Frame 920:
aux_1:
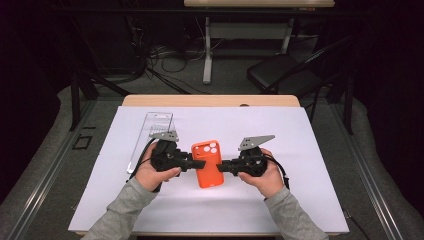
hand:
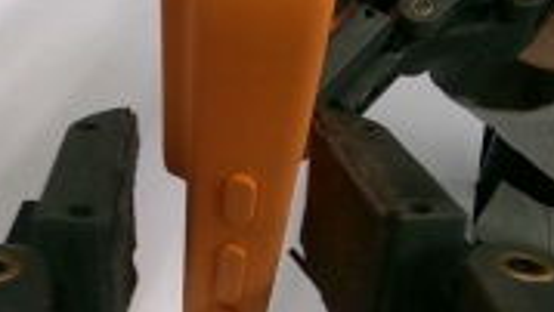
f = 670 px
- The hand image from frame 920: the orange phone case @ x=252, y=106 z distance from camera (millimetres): 74
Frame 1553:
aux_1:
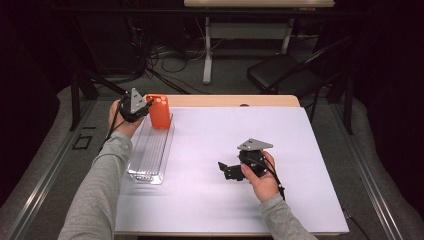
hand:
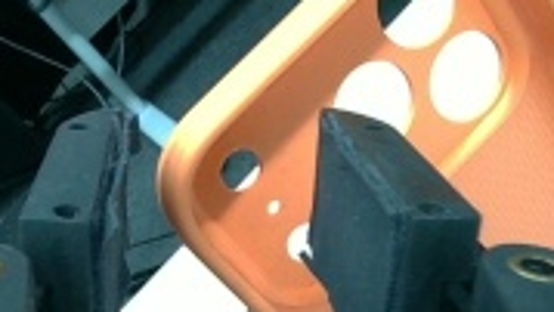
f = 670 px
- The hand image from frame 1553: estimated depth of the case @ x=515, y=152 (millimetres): 138
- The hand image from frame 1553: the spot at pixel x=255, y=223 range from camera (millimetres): 117
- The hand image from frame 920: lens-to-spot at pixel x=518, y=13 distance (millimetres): 160
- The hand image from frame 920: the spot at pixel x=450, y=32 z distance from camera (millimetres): 161
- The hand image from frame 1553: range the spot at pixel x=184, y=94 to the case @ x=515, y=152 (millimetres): 1513
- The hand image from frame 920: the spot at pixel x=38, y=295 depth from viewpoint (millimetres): 67
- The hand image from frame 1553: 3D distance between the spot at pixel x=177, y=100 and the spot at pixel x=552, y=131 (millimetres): 1511
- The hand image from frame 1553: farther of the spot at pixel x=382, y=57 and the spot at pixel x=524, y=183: spot at pixel x=524, y=183
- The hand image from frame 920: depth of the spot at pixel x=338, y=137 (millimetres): 102
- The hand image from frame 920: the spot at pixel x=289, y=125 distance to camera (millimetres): 76
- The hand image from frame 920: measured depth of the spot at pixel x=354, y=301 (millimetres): 90
